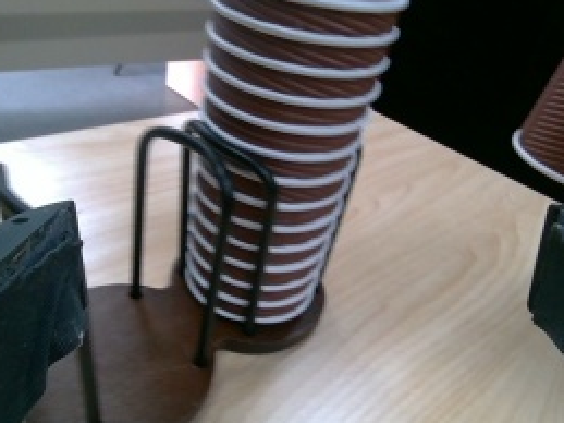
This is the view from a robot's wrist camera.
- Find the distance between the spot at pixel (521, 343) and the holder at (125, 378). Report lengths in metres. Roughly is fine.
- 0.27 m
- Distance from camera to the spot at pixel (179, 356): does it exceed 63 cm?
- nope
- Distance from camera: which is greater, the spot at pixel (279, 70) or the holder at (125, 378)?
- the holder at (125, 378)
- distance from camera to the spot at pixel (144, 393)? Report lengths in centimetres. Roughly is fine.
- 24 cm
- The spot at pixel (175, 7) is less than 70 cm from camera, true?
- nope
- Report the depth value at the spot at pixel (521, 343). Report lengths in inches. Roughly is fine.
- 14 in
